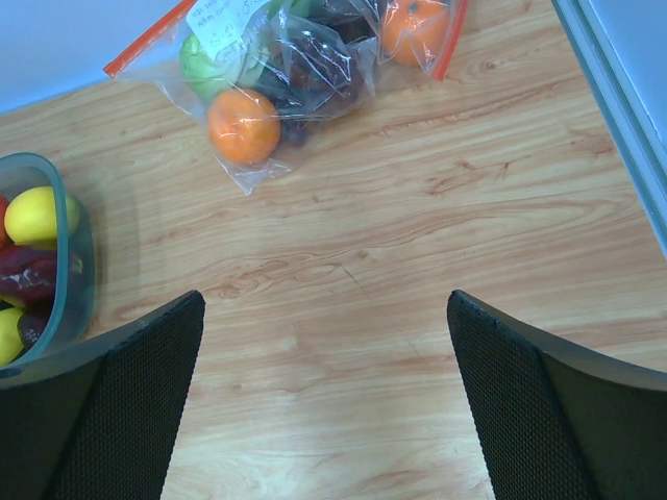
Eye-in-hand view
State which side of the image the light green fruit at (31,221) should be moved toward to align with the gripper. -> Right
Suppose the gripper extends 9.2cm forward. Do the fingertips end up short of the point level with the light green fruit at (31,221)? Write 1 for yes and 0 for no. -> 1
For the gripper to distance itself from the orange zip strip at (119,65), does it need to move left or right? -> Right
Vertical direction only, in the image: which way is the orange zip strip at (119,65) from the light green fruit at (31,221), up or down? -> Up
